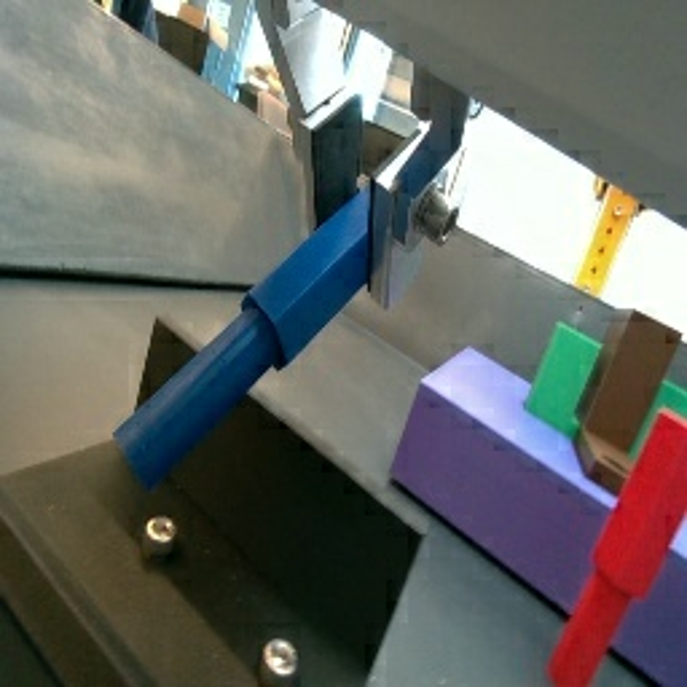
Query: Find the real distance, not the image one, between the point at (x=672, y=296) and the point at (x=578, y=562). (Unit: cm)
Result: 204.4 centimetres
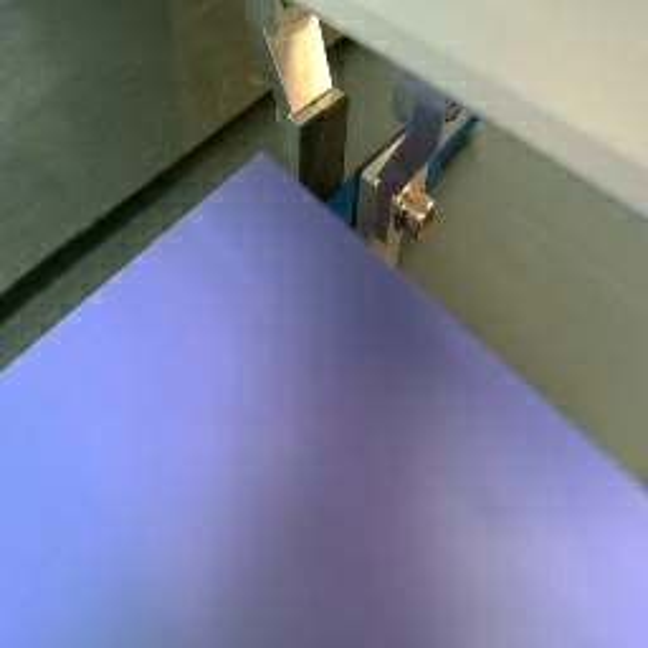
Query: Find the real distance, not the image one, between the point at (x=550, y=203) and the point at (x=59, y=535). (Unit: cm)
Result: 18.4 centimetres
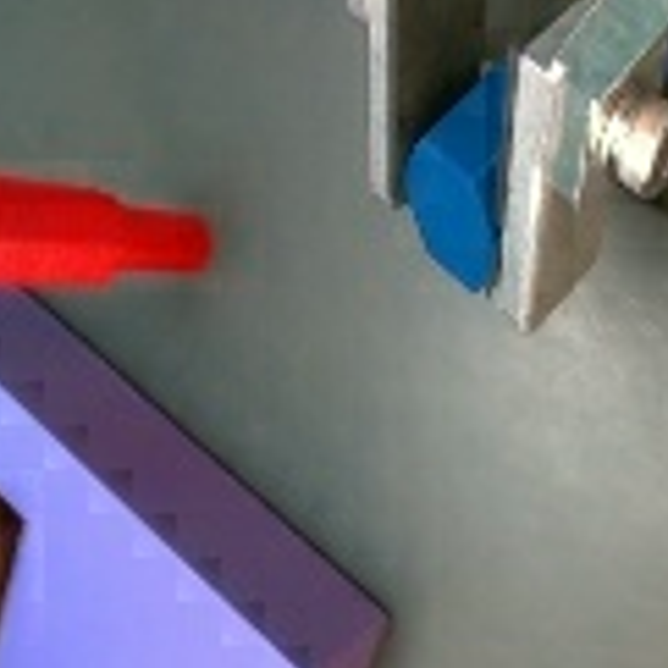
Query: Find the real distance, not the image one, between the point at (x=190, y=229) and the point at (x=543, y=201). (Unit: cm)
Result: 18.3 centimetres
